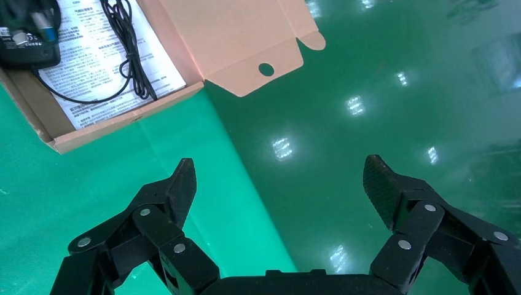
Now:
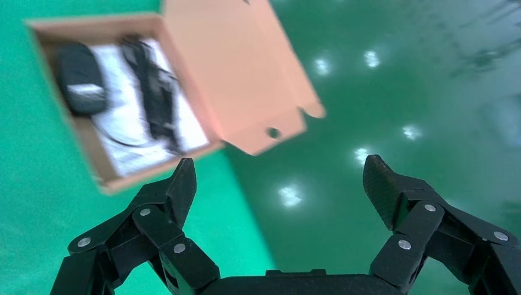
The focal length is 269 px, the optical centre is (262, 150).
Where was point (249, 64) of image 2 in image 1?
out of view
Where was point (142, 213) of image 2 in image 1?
on the gripper
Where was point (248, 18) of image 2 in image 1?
out of view
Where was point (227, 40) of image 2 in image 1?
out of view
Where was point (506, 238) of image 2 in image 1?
on the gripper
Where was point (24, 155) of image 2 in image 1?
out of view
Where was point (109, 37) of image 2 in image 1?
out of view
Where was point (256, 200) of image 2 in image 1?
[247, 148]
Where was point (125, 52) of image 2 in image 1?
out of view
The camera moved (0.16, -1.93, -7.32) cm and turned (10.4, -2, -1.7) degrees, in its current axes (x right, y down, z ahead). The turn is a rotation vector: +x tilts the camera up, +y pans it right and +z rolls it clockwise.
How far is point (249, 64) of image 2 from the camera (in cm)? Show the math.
Same point in image 1: out of view, so can't triangulate
Estimated depth ≈ 49.4 cm
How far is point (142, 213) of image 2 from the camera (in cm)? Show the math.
Same point in image 1: it moves with the camera, so can't triangulate
Estimated depth ≈ 9.9 cm
